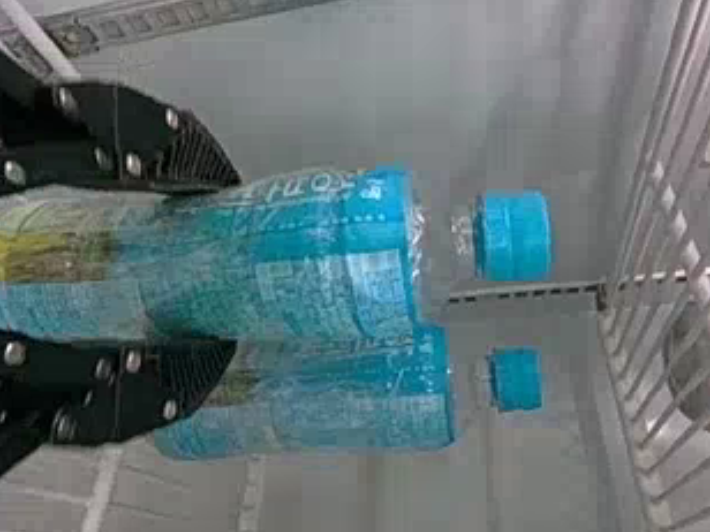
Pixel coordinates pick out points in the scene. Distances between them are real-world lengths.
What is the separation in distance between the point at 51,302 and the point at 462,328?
0.32m

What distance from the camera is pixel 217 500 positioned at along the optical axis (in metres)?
0.38

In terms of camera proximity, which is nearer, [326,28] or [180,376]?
[180,376]

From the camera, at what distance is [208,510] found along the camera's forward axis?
378 millimetres

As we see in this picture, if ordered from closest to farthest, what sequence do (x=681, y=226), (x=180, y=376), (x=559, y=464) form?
(x=180, y=376) < (x=681, y=226) < (x=559, y=464)

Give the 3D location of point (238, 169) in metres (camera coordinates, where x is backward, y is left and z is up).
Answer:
(-0.308, 0.070, 0.059)

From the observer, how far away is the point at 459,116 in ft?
0.87

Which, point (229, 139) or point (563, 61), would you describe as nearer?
point (563, 61)

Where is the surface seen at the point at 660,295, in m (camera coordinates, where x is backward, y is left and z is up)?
(-0.255, -0.164, -0.016)

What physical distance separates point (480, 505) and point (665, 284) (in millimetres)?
220

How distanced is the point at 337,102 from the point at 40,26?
0.14 meters

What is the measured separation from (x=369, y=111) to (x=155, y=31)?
108mm

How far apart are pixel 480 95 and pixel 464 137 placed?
2.8 cm

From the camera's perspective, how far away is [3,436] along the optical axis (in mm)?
111

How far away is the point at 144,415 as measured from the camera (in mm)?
142

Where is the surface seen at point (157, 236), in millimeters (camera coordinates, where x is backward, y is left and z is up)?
(-172, 65, 10)

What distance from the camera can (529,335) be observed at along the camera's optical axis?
0.42m

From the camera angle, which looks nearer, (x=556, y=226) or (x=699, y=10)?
(x=699, y=10)

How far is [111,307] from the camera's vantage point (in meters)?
0.18

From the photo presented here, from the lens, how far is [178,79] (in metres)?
0.26

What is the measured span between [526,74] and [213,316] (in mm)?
187

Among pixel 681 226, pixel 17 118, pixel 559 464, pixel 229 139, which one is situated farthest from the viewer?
pixel 559 464

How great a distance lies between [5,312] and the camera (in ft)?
0.62
